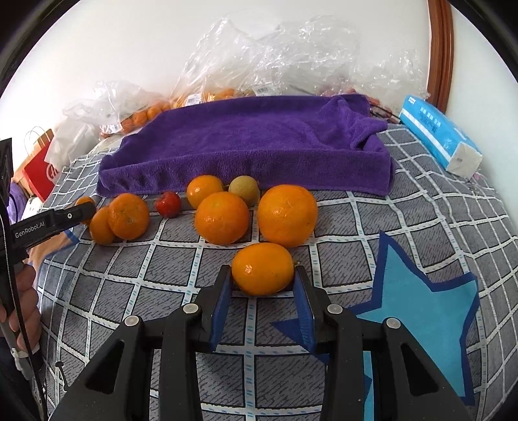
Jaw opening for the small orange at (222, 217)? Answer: 4 cm
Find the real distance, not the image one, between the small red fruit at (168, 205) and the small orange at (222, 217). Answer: 6 cm
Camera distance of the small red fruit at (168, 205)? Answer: 16 cm
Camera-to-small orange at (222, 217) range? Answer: 13 cm
